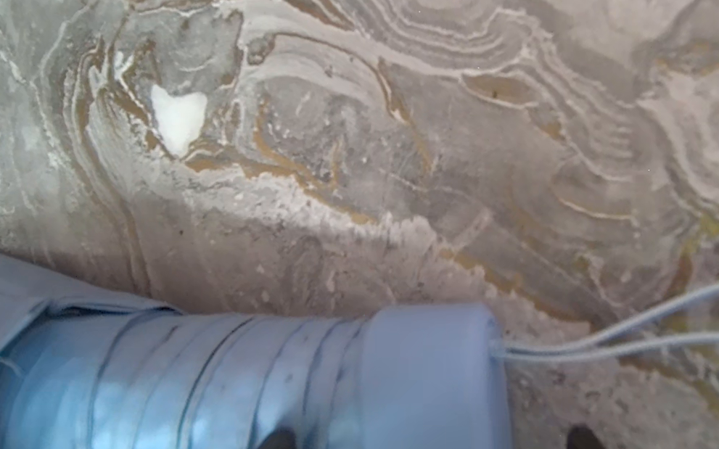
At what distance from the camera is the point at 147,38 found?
147mm

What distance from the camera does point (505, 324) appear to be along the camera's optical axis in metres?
0.10

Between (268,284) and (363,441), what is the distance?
56 mm

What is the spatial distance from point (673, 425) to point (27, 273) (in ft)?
0.62

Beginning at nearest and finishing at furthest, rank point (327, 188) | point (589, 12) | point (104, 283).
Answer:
point (589, 12)
point (327, 188)
point (104, 283)

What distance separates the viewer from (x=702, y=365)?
0.286 ft

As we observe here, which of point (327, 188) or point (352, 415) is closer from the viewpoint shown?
point (352, 415)

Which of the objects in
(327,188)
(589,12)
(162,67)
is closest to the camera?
(589,12)

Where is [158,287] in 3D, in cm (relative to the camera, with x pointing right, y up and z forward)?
(-5.8, -1.7, 15.7)

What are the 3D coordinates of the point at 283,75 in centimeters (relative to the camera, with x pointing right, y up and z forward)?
(-1.9, 3.6, 12.5)

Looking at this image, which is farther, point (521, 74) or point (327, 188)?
point (327, 188)

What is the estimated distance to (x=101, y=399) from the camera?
0.12 metres

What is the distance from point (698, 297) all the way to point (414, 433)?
58 mm

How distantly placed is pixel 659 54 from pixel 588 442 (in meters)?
0.07

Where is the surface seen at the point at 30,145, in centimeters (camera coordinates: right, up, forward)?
(-10.9, 2.6, 17.8)

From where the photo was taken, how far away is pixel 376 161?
0.12 meters

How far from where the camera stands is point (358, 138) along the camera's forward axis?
0.385 feet

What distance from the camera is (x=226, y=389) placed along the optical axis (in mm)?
109

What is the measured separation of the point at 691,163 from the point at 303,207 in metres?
0.09

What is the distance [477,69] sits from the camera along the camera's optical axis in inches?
3.96

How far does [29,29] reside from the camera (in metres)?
0.17

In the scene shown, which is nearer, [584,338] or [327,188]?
[584,338]
